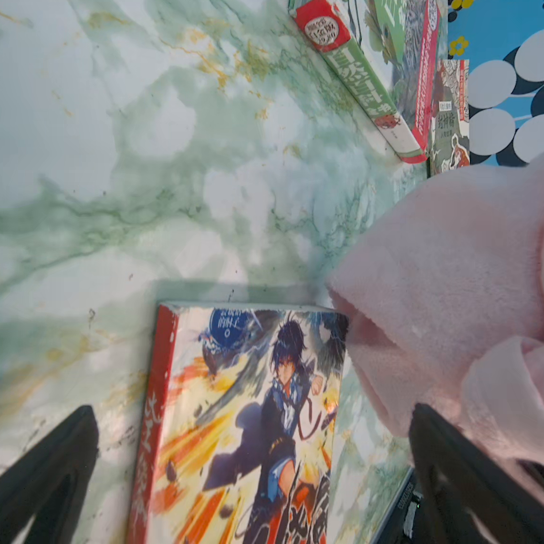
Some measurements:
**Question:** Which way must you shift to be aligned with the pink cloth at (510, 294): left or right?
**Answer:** The pink cloth? right.

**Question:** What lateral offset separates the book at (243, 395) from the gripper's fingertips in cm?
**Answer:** About 0.2cm to the left.

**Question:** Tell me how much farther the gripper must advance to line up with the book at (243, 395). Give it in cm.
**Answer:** That'd be 5.0cm.

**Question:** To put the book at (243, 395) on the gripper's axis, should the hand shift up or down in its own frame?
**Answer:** Move the gripper down.

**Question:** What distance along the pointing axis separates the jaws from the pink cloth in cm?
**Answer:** About 5.8cm.

